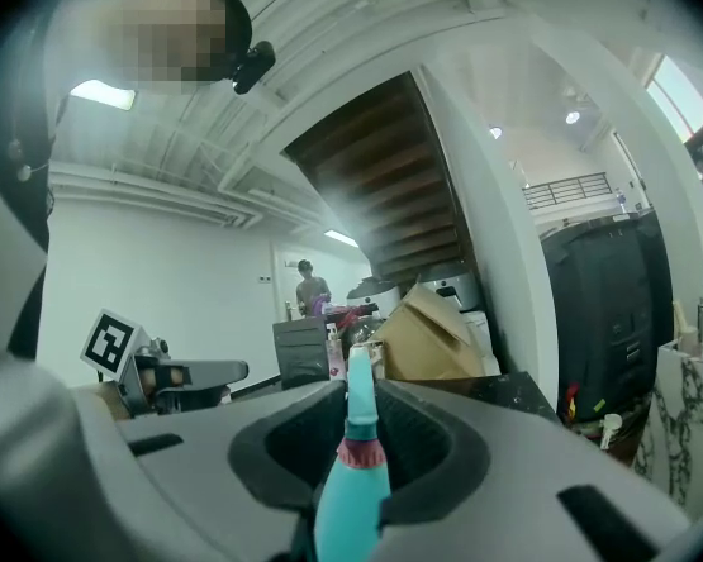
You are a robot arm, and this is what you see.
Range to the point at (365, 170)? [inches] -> 69.1 in
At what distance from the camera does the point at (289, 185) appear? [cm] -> 212.7 cm
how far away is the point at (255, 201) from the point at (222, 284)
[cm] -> 106.2 cm
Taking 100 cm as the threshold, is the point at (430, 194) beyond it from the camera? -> yes
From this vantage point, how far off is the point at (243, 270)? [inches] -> 93.9 in
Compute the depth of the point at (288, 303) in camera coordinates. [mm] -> 2805 mm
